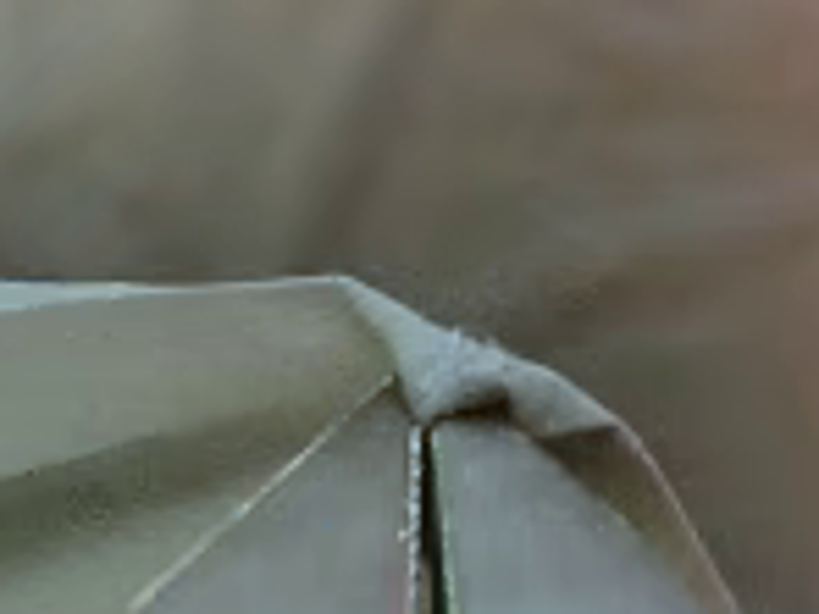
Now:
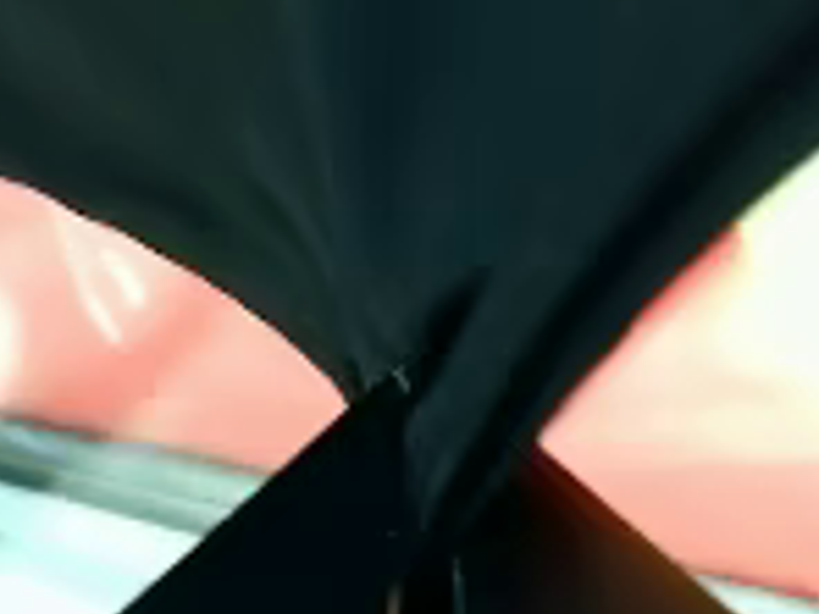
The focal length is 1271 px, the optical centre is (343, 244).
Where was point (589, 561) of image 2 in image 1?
on the gripper
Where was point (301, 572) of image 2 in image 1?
on the gripper
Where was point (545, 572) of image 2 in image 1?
on the gripper
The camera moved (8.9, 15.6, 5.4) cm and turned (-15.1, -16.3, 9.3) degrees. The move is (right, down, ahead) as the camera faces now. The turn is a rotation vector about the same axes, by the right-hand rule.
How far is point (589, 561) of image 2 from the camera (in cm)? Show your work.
Match in image 1: it moves with the camera, so can't triangulate
Depth ≈ 11.4 cm
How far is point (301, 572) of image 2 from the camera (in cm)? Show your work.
Match in image 1: it moves with the camera, so can't triangulate
Depth ≈ 11.2 cm
